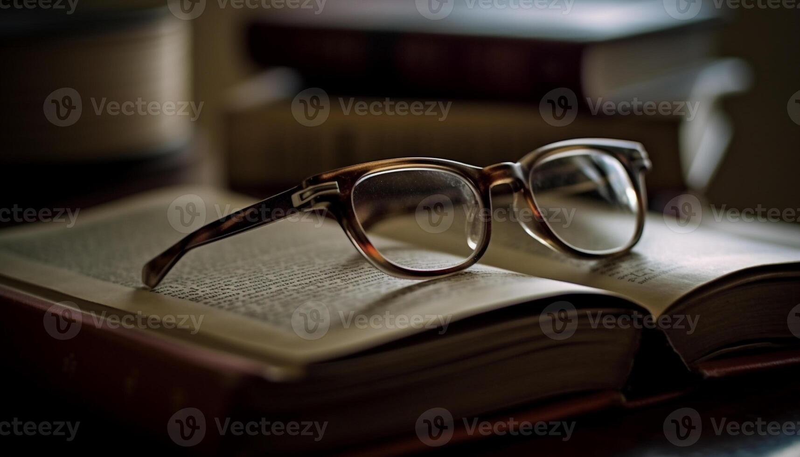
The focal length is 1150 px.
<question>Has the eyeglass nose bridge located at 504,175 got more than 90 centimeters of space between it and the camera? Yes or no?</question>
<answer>no</answer>
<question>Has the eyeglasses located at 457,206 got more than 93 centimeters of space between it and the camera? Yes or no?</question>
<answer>no</answer>
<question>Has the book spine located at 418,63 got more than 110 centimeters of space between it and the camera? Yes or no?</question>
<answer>no</answer>
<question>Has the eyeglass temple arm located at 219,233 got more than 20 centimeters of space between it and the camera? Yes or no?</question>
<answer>yes</answer>
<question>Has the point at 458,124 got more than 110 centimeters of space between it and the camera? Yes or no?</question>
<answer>no</answer>
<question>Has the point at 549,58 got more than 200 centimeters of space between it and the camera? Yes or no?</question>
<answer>no</answer>
